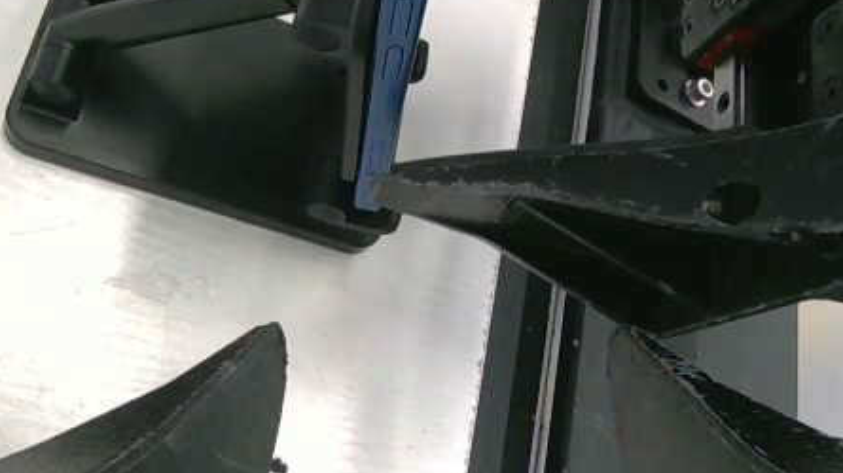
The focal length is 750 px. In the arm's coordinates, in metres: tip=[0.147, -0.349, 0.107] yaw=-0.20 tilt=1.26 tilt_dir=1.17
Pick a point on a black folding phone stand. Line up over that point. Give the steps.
Black folding phone stand: pixel (165, 84)
Spot straight below the gripper: (283, 396)
Gap right in the picture ≈ -0.047 m
Gap up in the picture ≈ 0.089 m
Picture right, in the arm's axes = (cos(yaw), sin(yaw)) = (cos(-0.20), sin(-0.20)) = (0.980, -0.199)
Picture up, in the arm's axes = (-sin(yaw), cos(yaw)) = (0.199, 0.980)
Move = gap right * picture right + gap up * picture up = -0.047 * (0.980, -0.199) + 0.089 * (0.199, 0.980) = (-0.028, 0.097) m
New position = tip + move = (0.147, -0.349) + (-0.028, 0.097) = (0.119, -0.252) m
Distance to move = sqrt((-0.028)^2 + 0.097^2) = 0.101 m
Lined up to begin with (within 0.02 m)? 0.101 >= 0.02, so no
